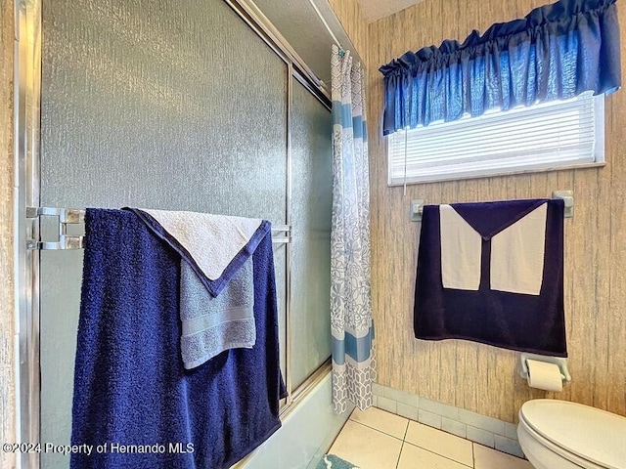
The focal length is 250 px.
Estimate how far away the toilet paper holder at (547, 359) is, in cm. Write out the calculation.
Opposite edges: (520, 363), (568, 369)
Physical size: about 23.1 cm
Apparent size = sqrt((568 - 520)^2 + (369 - 363)^2) = 48 px
Distance from the camera = focal length * physical size / apparent size = 250 * 23.1 / 48 = 120.3 cm
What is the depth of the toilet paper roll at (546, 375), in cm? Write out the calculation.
Opposite edges: (526, 376), (563, 376)
Physical size: about 16.7 cm
Apparent size = 563 - 526 = 37 px
Distance from the camera = focal length * physical size / apparent size = 250 * 16.7 / 37 = 112.8 cm
